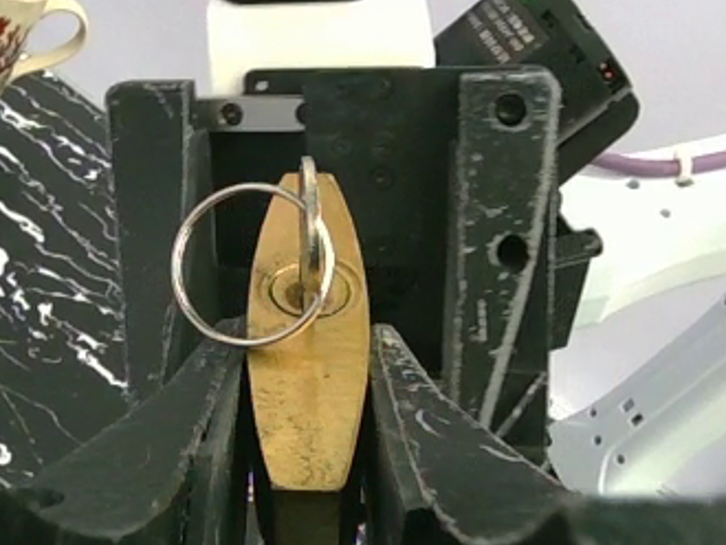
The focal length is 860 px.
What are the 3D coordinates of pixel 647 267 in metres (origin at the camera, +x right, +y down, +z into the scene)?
(0.120, -0.003, 0.370)

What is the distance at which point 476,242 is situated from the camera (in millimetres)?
191

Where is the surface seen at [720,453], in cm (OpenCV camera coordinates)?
(35.5, 18.0, 88.1)

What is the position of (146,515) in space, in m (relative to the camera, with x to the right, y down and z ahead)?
(-0.016, 0.018, 0.064)

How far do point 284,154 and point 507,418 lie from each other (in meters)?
0.086

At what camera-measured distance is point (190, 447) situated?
3.48 inches

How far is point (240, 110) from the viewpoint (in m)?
0.219

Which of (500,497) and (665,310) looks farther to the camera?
(665,310)

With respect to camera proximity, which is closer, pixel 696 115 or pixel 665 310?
pixel 696 115

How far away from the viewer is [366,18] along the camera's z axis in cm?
21.9

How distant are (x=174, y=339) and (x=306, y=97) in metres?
0.069

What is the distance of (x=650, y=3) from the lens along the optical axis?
28.80 inches

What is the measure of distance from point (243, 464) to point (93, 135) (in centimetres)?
75.0

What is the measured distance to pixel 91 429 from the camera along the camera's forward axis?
56.6 centimetres

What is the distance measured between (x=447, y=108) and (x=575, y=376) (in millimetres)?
750

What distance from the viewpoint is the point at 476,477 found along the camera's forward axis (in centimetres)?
8.2

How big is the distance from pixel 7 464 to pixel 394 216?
1.289 ft

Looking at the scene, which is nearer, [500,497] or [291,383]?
[500,497]

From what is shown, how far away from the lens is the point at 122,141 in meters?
0.202

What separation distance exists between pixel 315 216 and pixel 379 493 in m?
0.050

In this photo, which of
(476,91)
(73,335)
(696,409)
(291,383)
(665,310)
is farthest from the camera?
(665,310)

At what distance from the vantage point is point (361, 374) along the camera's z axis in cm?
12.2

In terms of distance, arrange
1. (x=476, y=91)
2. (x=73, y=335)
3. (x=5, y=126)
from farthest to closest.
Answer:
(x=5, y=126) > (x=73, y=335) > (x=476, y=91)
